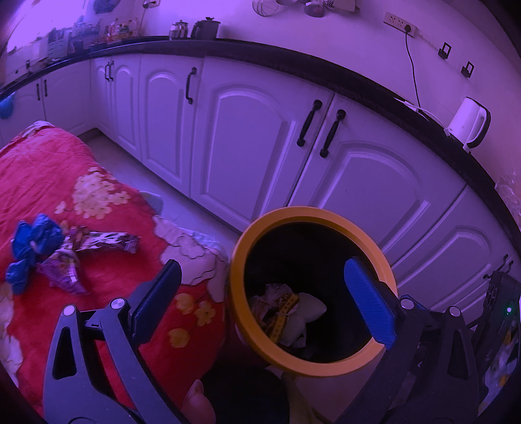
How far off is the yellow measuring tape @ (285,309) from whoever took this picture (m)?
Roughly 0.397 m.

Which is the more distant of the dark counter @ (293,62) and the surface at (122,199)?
The dark counter @ (293,62).

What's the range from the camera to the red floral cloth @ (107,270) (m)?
Roughly 0.137 m.

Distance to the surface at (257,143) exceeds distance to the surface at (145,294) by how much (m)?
Roughly 0.480 m.

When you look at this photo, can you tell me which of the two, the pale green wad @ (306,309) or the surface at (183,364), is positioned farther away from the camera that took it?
The pale green wad @ (306,309).

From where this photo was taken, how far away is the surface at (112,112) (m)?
Roughly 0.898 m.

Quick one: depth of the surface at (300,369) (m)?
Roughly 0.162 m.

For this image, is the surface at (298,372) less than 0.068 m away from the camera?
No.

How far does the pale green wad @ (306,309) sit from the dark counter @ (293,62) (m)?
Roughly 0.558 m.

